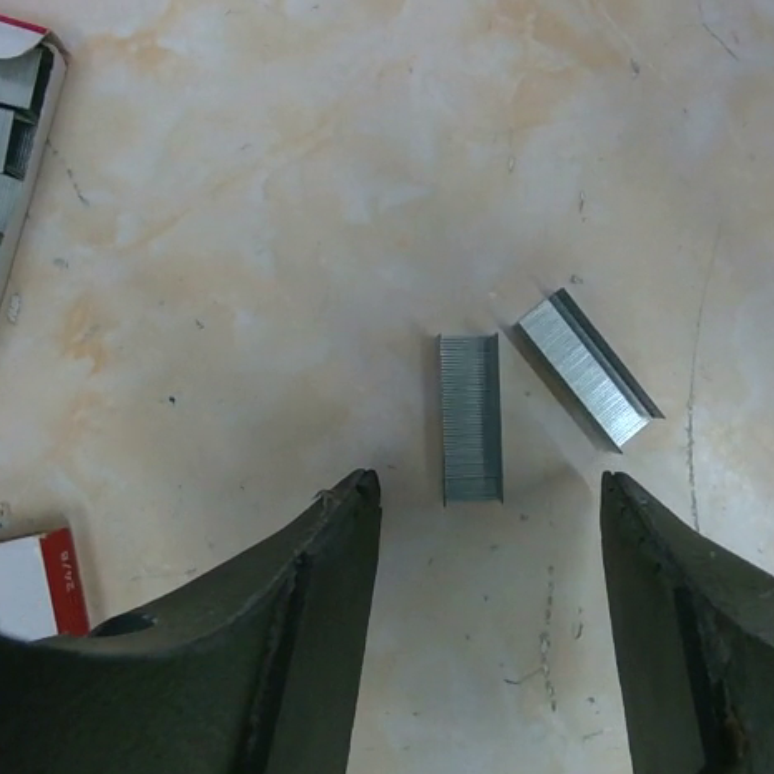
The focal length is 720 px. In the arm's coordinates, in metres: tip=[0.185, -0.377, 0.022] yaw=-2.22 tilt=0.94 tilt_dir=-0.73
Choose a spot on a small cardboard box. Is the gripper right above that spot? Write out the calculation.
Small cardboard box: pixel (4, 585)
Where the gripper would land: (485, 490)
Gap right in the picture ~ -0.092 m
Gap up in the picture ~ -0.017 m
Picture right, in the arm's axes = (cos(yaw), sin(yaw)) = (cos(-2.22), sin(-2.22)) = (-0.605, -0.797)
Picture up, in the arm's axes = (-sin(yaw), cos(yaw)) = (0.797, -0.605)
Move = gap right * picture right + gap up * picture up = -0.092 * (-0.605, -0.797) + (-0.017) * (0.797, -0.605) = (0.042, 0.084) m
Target = tip + move = (0.185, -0.377) + (0.042, 0.084) = (0.227, -0.293) m
Distance to move = sqrt(0.042**2 + 0.084**2) = 0.094 m
Lined up (within 0.02 m)? 0.094 >= 0.02, so no
